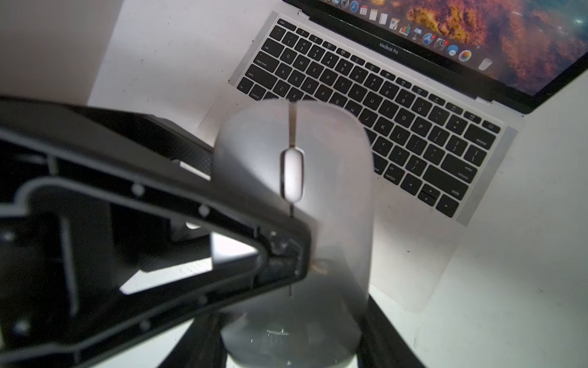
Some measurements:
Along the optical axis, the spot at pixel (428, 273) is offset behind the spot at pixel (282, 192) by 139 millimetres.
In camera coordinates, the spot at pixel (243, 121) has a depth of 71 millimetres.
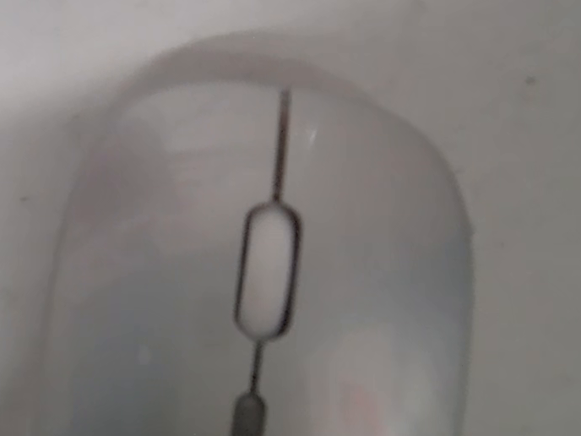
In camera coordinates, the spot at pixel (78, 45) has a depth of 80 millimetres.
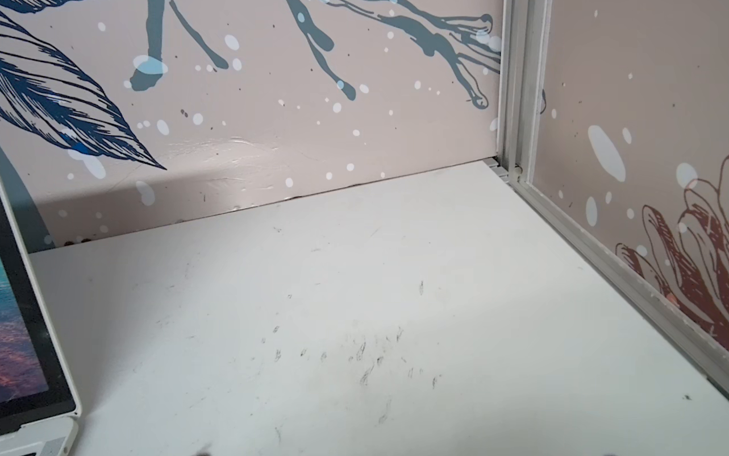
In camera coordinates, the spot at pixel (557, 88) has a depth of 436 millimetres.
